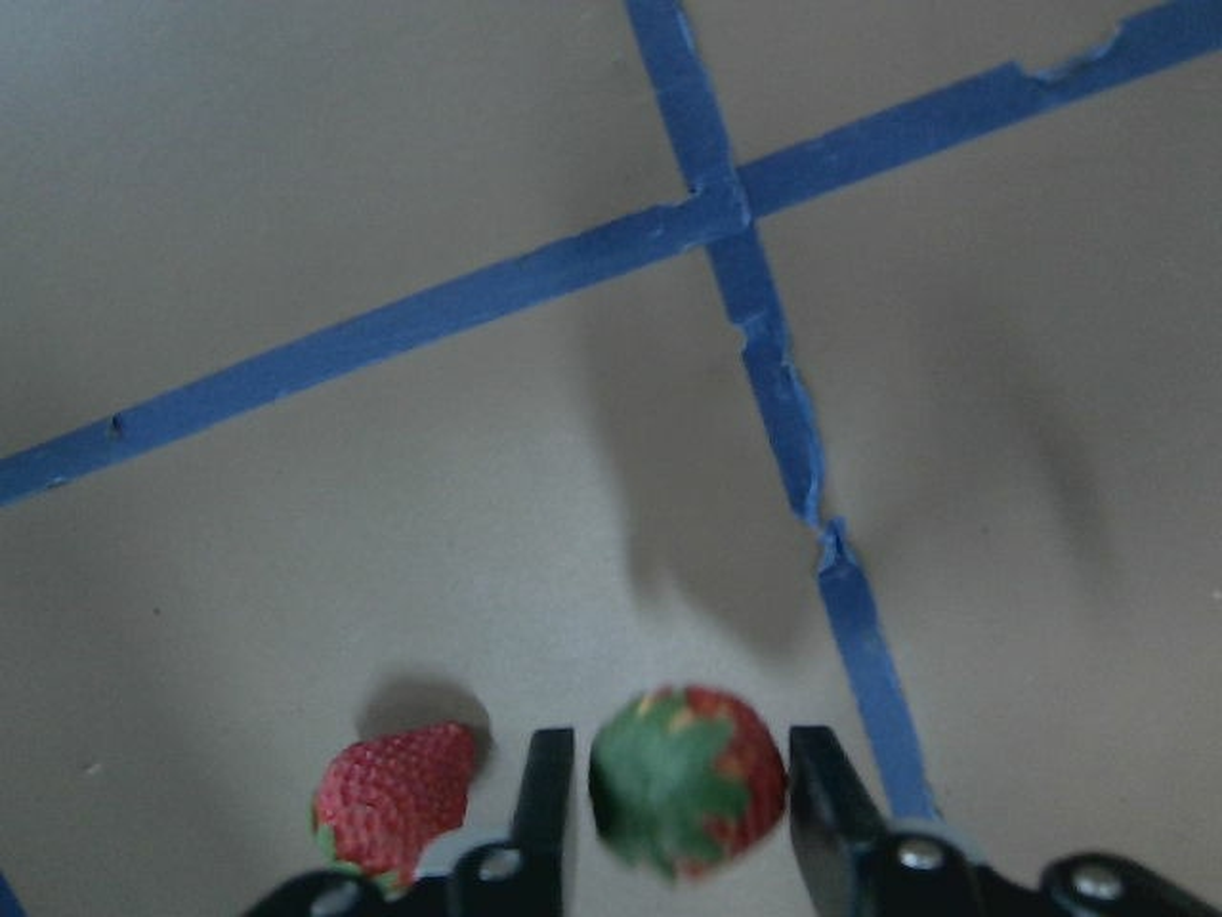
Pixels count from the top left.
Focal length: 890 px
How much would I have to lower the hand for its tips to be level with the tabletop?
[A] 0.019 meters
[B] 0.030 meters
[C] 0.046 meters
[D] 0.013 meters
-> [B] 0.030 meters
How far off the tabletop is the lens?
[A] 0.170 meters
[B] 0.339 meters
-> [A] 0.170 meters
